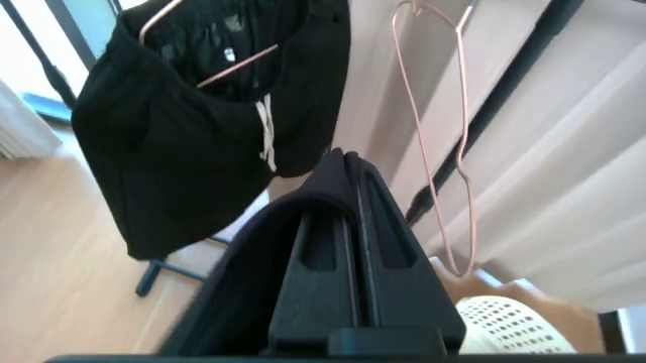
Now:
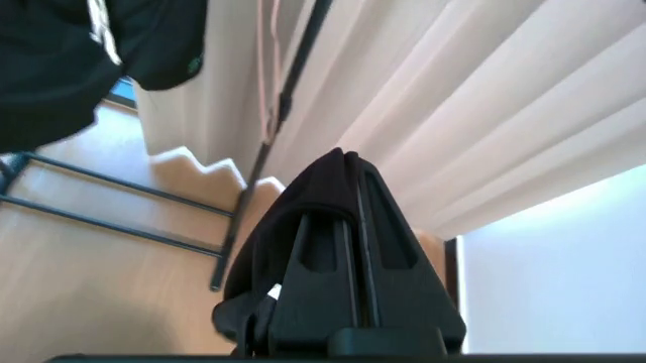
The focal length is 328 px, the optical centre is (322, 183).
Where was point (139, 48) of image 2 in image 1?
[288, 153]
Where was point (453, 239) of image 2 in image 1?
[613, 312]
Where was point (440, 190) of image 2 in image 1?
[591, 258]
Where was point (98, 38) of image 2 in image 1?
[264, 156]
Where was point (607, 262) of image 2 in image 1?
out of view
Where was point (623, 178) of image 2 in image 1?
out of view
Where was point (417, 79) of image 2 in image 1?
[559, 146]
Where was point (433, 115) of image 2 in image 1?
[582, 182]
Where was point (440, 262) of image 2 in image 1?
[596, 341]
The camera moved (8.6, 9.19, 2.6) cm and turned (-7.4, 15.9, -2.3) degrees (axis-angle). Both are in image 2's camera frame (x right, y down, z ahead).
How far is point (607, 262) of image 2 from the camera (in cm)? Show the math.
Match in image 1: out of view, so can't triangulate
Depth ≈ 92.9 cm
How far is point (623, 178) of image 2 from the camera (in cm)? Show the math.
Match in image 1: out of view, so can't triangulate
Depth ≈ 93.9 cm
